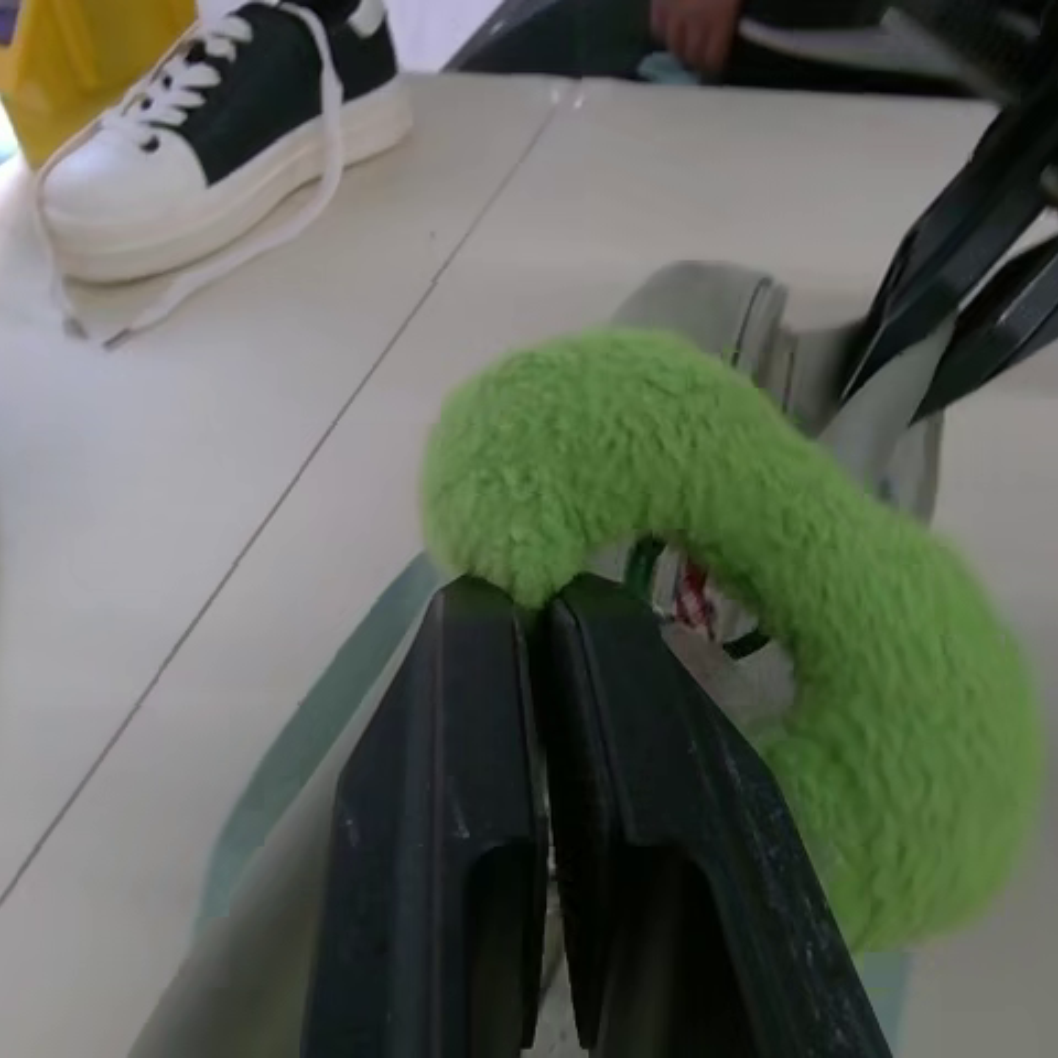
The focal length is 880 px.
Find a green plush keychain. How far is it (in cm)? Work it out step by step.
Location: (730, 554)
Opposite edges: (491, 366), (1015, 854)
Apparent span = √((1015 - 491)² + (854 - 366)²) = 716 px
Physical span ≈ 7.4 cm
Depth = focal length × physical span / apparent span = 880 × 7.4 / 716 = 9.1 cm
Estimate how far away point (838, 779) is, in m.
0.087
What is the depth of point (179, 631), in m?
0.329
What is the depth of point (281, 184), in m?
0.506
